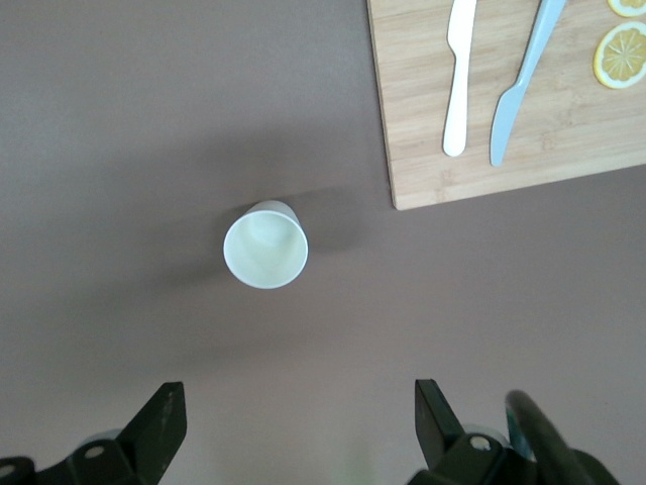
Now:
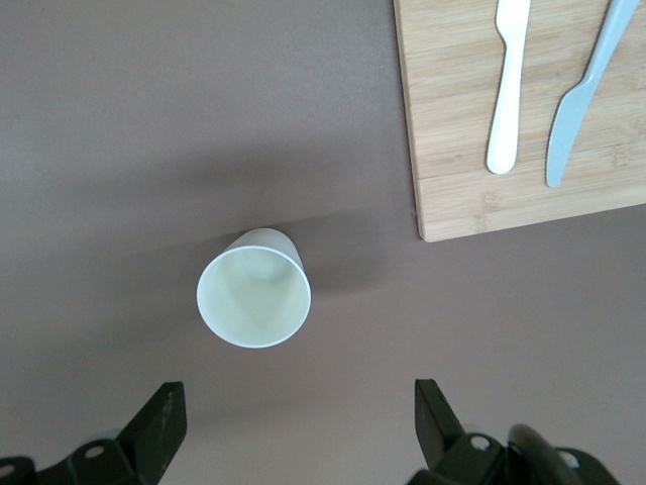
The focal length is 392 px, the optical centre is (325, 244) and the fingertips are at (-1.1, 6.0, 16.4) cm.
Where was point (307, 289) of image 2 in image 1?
[306, 244]
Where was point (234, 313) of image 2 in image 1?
[250, 264]
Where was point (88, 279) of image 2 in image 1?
[129, 242]
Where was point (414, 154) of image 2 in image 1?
[387, 141]
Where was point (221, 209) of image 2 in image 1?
[237, 185]
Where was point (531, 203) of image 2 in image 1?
[479, 179]
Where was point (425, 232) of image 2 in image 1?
[397, 202]
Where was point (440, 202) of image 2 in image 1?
[408, 178]
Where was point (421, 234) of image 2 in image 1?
[394, 204]
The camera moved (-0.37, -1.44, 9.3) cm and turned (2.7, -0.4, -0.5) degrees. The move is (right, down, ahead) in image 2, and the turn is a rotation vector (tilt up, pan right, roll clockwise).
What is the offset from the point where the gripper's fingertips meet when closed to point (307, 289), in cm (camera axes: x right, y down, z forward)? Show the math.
Same point in image 1: (306, 244)
Lens distortion: small
Without the rotation = (306, 244) rotated by (-2.7, 0.4, 0.5) degrees = (309, 262)
Parallax in y = 262 − 289 = -27 px
Pixels from centre = 262 − 244 = 18 px
Depth = (focal length × move down − pixels from centre × move ahead) / parallax = (392 × (-1.44) − 18 × 9.3) / (-27) = (-564.48 − 167.4) / (-27) = -731.88 / (-27) = 27.1 cm
Right of the camera = (x − centre x) × depth / focal length = (307 − 325) × 27.1 / 392 = -1.2 cm
Down from the camera = (y − centre y) × depth / focal length = (289 − 244) × 27.1 / 392 = 3.1 cm
From the fingertips = (right, down, depth) − fingertips = (-1.2, 3.1, 27.1) − (-1.1, 6.0, 16.4) = (-0.1, -2.9, 10.7) cm
Between the fingers? no
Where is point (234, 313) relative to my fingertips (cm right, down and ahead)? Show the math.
Same point in image 1: (250, 264)
Lens distortion: small
Without the rotation = (250, 264) rotated by (-2.7, 0.4, 0.5) degrees = (252, 282)
Parallax in y = 282 − 313 = -31 px
Pixels from centre = 282 − 244 = 38 px
Depth = (focal length × move down − pixels from centre × move ahead) / parallax = (392 × (-1.44) − 38 × 9.3) / (-31) = (-564.48 − 353.4) / (-31) = -917.88 / (-31) = 29.6 cm
Right of the camera = (x − centre x) × depth / focal length = (234 − 325) × 29.6 / 392 = -6.9 cm
Down from the camera = (y − centre y) × depth / focal length = (313 − 244) × 29.6 / 392 = 5.2 cm
From the fingertips = (right, down, depth) − fingertips = (-6.9, 5.2, 29.6) − (-1.1, 6.0, 16.4) = (-5.8, -0.8, 13.2) cm
Between the fingers? no
